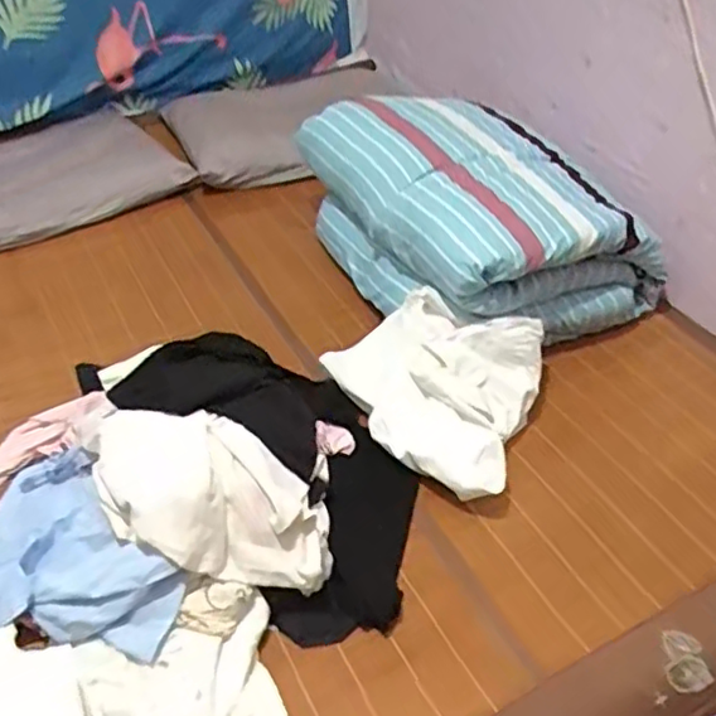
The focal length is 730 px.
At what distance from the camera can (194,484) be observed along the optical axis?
91.7 centimetres

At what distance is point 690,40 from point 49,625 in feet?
4.726

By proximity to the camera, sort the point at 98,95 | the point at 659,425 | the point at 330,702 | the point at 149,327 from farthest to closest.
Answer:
the point at 98,95
the point at 149,327
the point at 659,425
the point at 330,702

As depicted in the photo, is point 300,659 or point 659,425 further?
point 659,425

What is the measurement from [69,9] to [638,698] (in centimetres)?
189.9

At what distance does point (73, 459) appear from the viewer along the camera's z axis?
1.066 m

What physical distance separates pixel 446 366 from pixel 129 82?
4.464ft

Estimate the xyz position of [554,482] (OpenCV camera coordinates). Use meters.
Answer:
(0.314, 0.199, 1.165)

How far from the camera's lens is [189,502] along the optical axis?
90.0 centimetres

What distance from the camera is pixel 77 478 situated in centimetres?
106.5

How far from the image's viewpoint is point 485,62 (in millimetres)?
1853

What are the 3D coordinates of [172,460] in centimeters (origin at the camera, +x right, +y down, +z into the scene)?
(-24.3, 13.4, 95.0)

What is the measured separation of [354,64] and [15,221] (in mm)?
1167

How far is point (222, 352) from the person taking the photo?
111.9 cm

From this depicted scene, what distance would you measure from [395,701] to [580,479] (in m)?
0.465

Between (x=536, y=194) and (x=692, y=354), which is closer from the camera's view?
(x=536, y=194)

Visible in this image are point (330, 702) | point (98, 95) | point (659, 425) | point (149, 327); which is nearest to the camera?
point (330, 702)

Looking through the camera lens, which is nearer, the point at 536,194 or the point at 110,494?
the point at 110,494

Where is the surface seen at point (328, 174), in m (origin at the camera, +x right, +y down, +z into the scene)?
(-0.066, -0.408, 1.618)

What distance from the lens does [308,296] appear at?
5.350ft

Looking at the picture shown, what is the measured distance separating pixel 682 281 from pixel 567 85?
0.523 m

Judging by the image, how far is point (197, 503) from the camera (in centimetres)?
90.2

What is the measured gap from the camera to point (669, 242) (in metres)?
1.488
